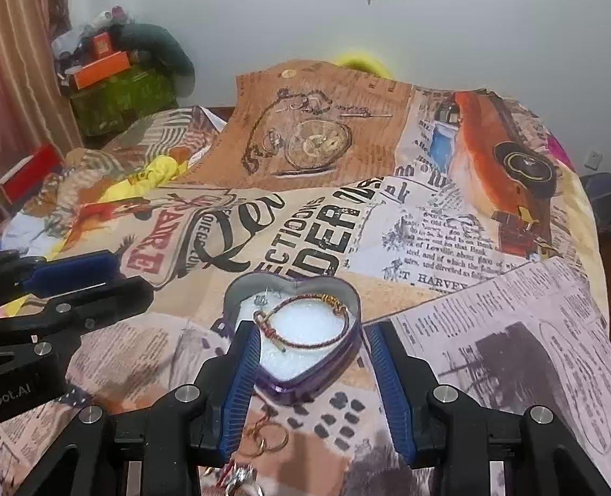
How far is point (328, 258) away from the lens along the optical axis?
0.32 meters

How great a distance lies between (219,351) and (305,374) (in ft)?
0.26

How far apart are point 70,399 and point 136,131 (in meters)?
1.13

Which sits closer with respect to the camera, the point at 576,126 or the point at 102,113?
the point at 576,126

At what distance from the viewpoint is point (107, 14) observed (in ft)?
3.80

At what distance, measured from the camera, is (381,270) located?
0.30m

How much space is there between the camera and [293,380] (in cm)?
19.1

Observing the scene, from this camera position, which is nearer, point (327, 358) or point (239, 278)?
point (327, 358)

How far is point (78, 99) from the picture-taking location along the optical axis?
51.23 inches

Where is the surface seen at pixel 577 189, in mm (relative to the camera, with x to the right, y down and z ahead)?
(552, -121, 496)

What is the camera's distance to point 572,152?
1168 millimetres

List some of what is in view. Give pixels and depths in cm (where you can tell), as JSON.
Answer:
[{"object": "purple heart-shaped tin", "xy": [317, 378], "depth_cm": 21.0}, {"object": "silver ring", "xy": [245, 488]}]

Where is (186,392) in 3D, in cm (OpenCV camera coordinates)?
(-3.1, 3.8, 7.7)

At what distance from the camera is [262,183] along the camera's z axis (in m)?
0.58

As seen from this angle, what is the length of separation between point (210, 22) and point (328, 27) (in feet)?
2.03

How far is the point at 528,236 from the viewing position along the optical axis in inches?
13.13

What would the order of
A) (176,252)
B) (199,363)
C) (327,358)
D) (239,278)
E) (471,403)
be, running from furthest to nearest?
(176,252), (239,278), (199,363), (327,358), (471,403)

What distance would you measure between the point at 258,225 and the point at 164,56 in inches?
60.42
